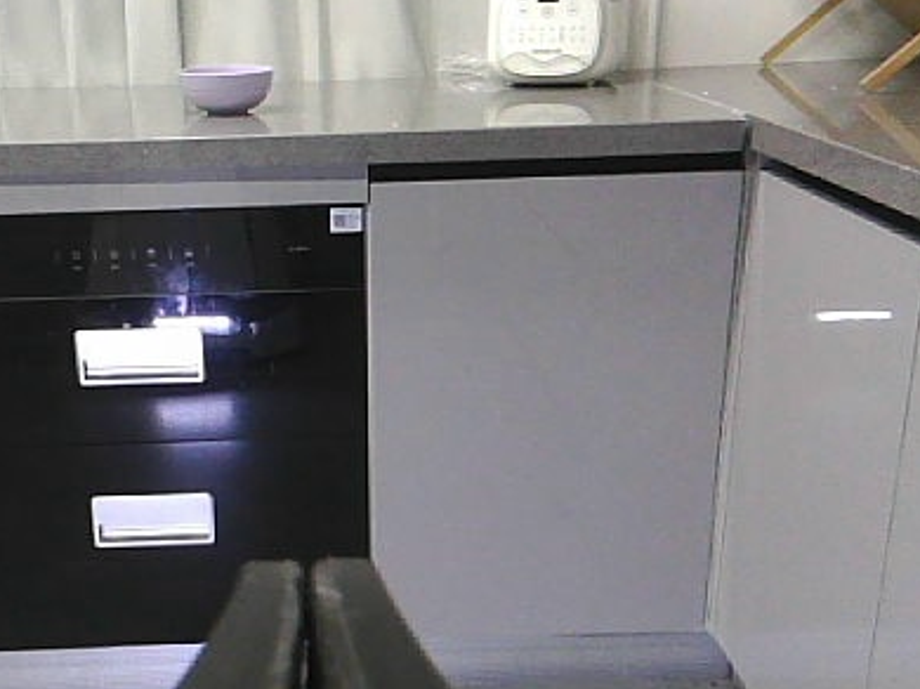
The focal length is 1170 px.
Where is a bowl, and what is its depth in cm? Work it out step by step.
Position in the image: (225, 90)
Edges: (185, 89), (267, 89)
Apparent size = 267 - 185 = 82 px
Physical size ≈ 10.9 cm
Depth = focal length * physical size / apparent size = 1170 * 10.9 / 82 = 155.5 cm
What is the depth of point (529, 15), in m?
1.71
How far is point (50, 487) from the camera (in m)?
1.56
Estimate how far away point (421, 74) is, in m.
1.99
